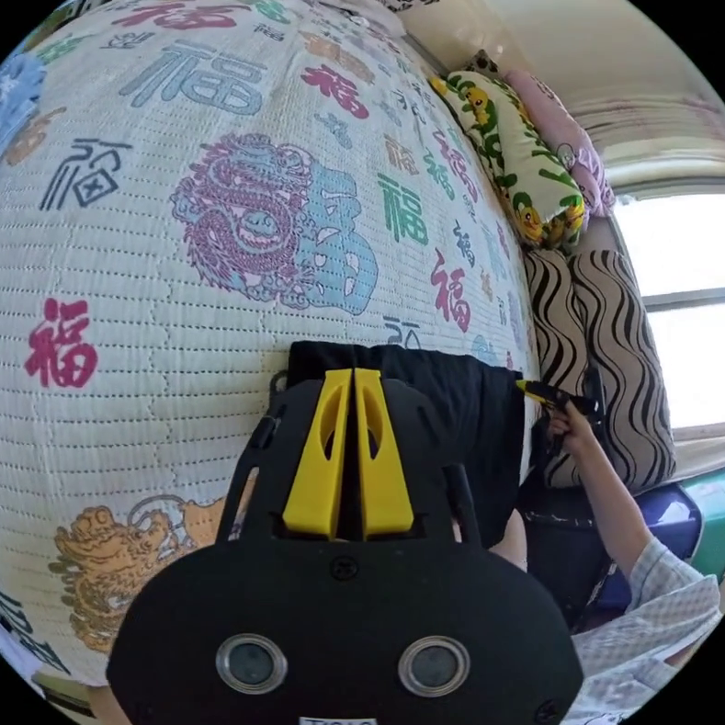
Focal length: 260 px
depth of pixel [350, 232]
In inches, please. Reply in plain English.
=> Approximately 9.6 inches.
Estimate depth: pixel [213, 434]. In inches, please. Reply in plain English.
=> Estimated at 5.8 inches.
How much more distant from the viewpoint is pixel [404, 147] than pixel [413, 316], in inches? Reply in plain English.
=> About 2.1 inches.
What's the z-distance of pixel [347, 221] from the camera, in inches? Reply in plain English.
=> Its depth is about 9.6 inches.
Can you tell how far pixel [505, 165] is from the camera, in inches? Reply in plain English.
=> 31.2 inches or so.
